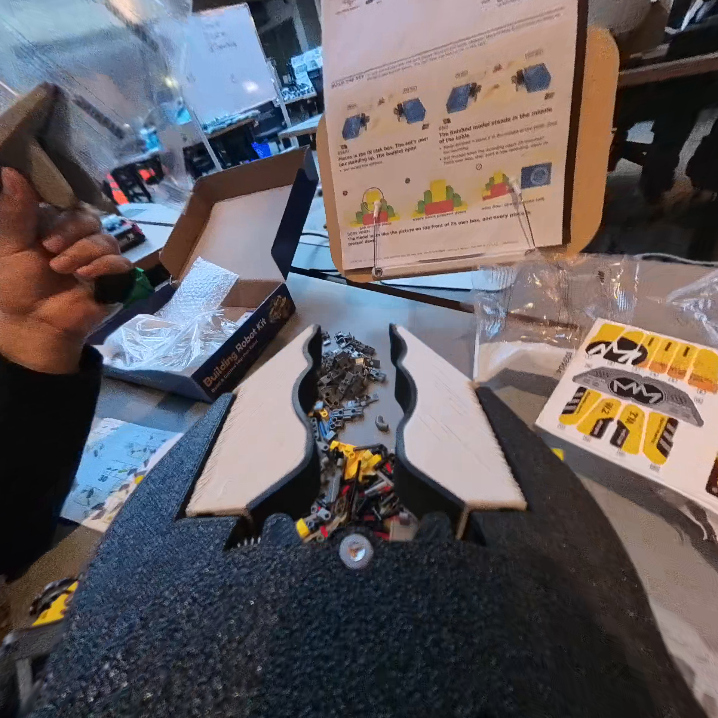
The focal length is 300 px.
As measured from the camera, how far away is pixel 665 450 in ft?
0.687

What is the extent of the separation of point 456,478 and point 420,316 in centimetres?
40.4

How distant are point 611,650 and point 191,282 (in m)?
0.686

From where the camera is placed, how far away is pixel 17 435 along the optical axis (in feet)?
0.887

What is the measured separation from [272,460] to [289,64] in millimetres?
6537

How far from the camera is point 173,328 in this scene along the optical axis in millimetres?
503

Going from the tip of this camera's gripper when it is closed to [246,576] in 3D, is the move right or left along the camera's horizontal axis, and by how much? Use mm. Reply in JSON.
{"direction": "left", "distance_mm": 18}

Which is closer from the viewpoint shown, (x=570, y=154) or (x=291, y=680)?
(x=291, y=680)

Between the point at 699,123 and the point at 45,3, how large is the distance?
10.232 ft

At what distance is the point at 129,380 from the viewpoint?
19.59 inches

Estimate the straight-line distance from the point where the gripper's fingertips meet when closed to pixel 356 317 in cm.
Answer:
34.5

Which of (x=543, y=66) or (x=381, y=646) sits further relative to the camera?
(x=543, y=66)

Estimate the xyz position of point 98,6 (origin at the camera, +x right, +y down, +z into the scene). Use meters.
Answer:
(-0.151, -0.205, 0.175)

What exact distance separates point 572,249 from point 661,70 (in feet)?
3.789

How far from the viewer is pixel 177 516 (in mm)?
60

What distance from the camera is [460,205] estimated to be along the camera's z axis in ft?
1.265

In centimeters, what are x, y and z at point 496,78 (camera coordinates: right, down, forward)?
(15.4, -31.4, 33.8)

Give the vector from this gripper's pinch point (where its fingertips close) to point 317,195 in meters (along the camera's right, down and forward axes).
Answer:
(-0.134, -0.519, 0.827)

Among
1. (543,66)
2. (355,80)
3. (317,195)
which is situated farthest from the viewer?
(317,195)

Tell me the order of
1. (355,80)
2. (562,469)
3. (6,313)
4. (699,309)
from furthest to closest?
(355,80)
(699,309)
(6,313)
(562,469)

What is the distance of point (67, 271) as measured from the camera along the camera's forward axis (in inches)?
10.08

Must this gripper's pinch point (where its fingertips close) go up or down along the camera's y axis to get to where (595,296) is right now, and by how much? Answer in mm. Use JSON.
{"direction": "up", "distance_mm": 52}

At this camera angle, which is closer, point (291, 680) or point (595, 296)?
point (291, 680)

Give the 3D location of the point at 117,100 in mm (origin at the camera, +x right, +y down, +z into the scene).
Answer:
(-163, -175, 204)

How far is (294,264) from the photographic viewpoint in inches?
27.11

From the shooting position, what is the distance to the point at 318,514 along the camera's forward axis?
279 mm

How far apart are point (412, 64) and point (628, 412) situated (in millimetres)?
437
